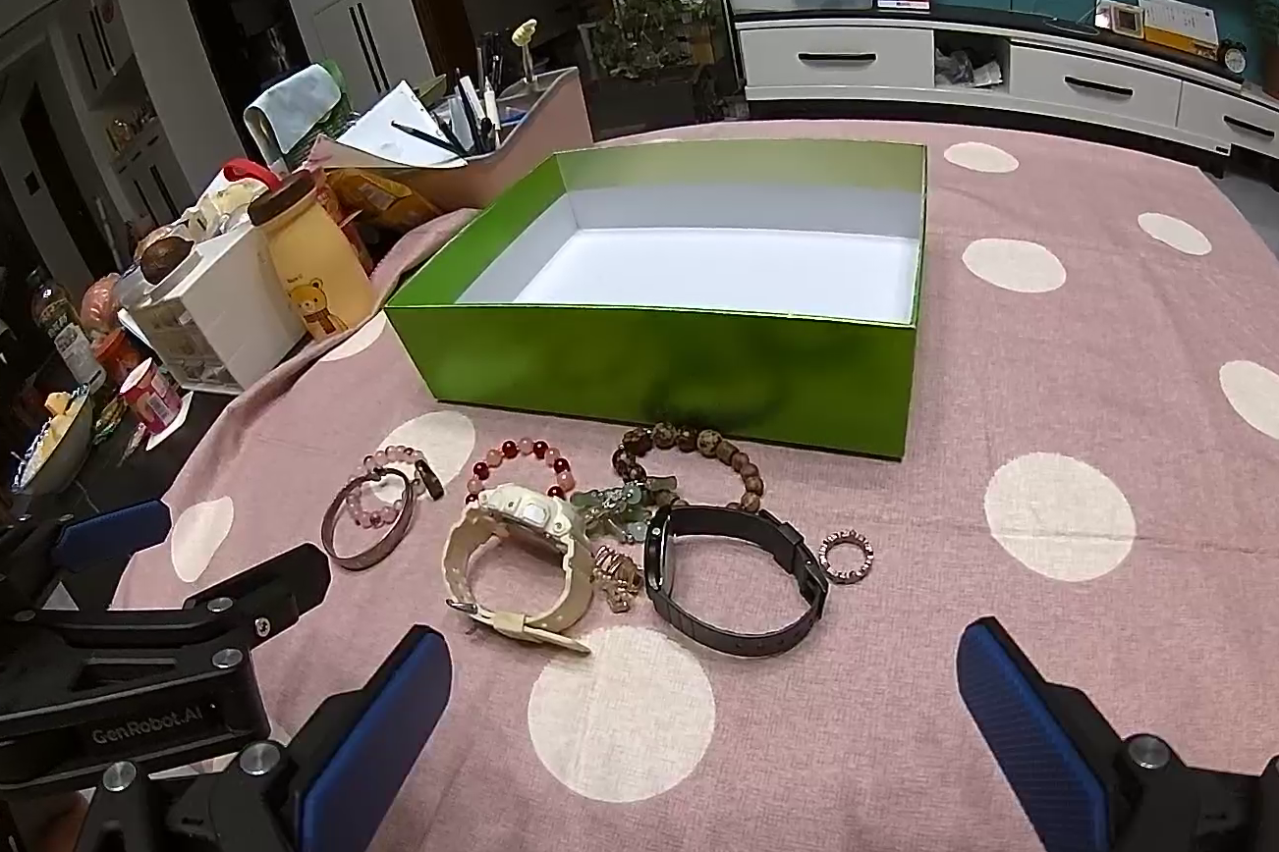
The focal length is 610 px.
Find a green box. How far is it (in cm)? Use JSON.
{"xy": [735, 288], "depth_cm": 37.0}
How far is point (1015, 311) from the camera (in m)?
0.321
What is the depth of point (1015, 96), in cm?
143.5
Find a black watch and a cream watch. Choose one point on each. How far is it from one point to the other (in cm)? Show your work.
Black watch: at (756, 527), depth ≈ 23.7 cm
Cream watch: at (522, 513), depth ≈ 22.6 cm
Offset across the image ≈ 9.1 cm
Depth offset = 23.7 - 22.6 = 1.1 cm
Distance = √(offset across the image² + depth offset²) = √(9.1² + 1.1²) = 9.2 cm
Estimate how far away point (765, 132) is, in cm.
55.3
